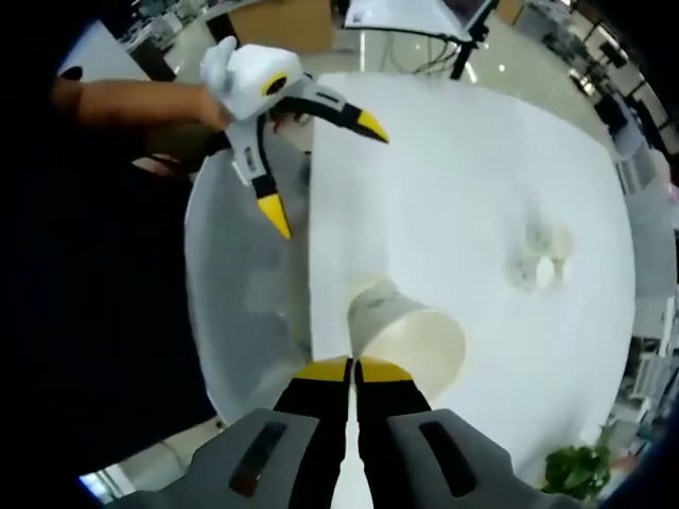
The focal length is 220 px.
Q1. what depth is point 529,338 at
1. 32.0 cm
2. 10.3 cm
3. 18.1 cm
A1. 1. 32.0 cm

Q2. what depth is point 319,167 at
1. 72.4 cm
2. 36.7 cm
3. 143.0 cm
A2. 2. 36.7 cm

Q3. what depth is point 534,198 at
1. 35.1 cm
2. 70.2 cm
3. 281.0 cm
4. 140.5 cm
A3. 1. 35.1 cm

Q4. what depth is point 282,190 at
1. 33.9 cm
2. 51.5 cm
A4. 1. 33.9 cm

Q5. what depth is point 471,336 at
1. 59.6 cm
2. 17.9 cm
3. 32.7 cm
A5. 3. 32.7 cm

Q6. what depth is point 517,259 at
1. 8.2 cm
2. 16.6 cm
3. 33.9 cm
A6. 3. 33.9 cm

